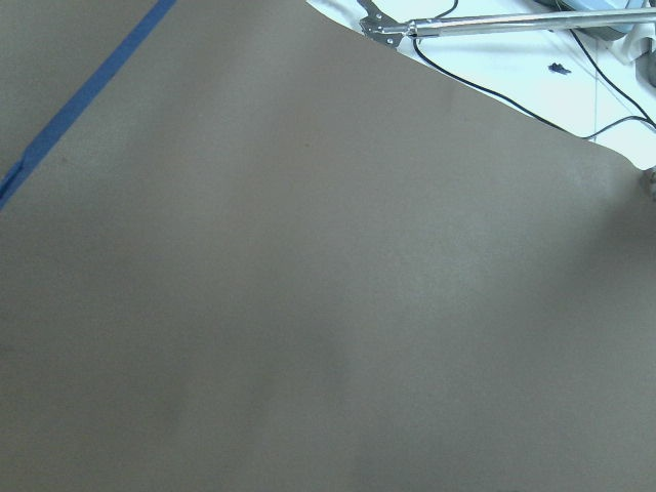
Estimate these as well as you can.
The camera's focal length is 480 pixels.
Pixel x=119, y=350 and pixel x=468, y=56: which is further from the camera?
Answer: Pixel x=468, y=56
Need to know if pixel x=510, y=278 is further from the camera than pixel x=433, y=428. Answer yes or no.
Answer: Yes
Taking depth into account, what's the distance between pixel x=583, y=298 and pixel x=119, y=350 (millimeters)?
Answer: 268 mm
